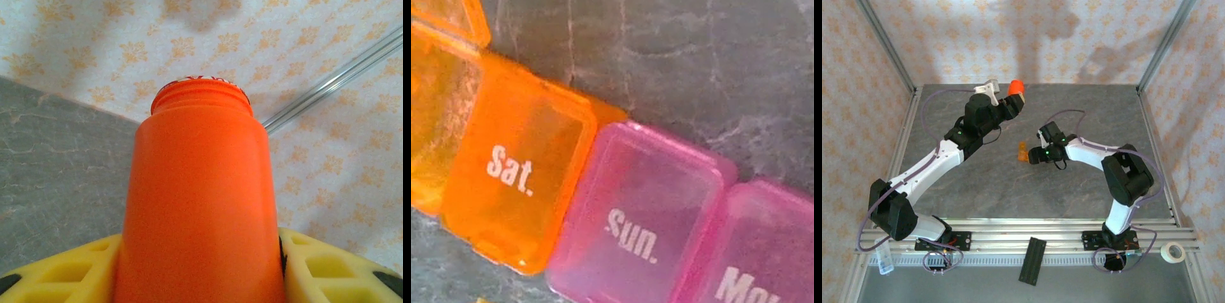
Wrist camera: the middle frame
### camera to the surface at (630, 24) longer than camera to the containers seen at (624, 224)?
Yes

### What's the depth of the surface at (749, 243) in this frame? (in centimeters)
9.2cm

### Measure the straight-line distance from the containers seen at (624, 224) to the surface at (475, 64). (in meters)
0.050m

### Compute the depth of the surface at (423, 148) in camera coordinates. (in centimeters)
13.2cm

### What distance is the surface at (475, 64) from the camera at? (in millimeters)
117mm

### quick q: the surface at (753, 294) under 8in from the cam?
Yes

